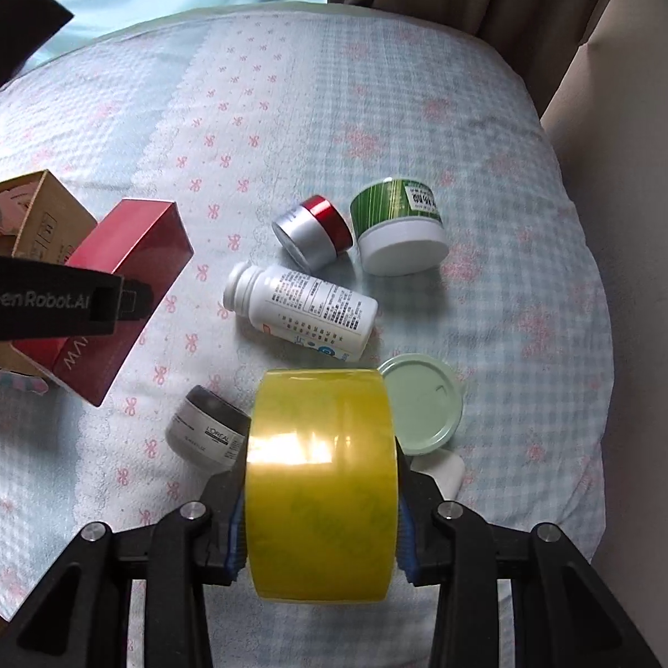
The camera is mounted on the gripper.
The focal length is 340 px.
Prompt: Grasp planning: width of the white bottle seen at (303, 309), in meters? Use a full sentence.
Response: The white bottle seen at (303, 309) is approximately 0.047 meters in width.

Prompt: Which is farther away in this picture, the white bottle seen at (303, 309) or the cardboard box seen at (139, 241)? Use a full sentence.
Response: Between the cardboard box seen at (139, 241) and the white bottle seen at (303, 309), the one that lies farther from the camera is the white bottle.

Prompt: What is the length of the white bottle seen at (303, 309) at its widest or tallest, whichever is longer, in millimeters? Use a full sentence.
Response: The estimated length of the white bottle seen at (303, 309) is 106 millimeters.

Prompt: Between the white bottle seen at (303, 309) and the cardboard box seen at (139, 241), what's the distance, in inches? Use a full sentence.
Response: The cardboard box seen at (139, 241) lies at a distance from the white bottle seen at (303, 309) of about 4.6 inches.

